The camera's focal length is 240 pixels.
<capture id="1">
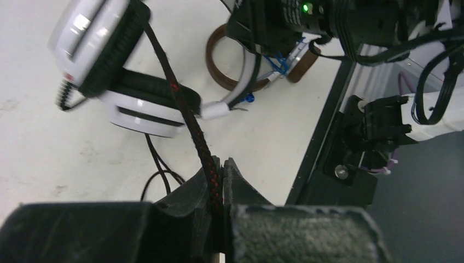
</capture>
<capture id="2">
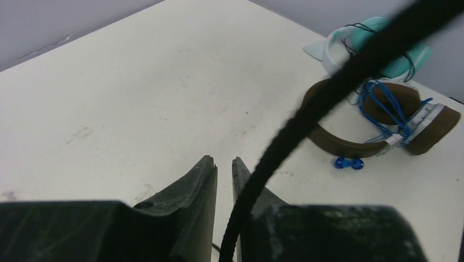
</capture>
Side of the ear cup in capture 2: right.
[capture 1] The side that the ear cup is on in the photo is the left.
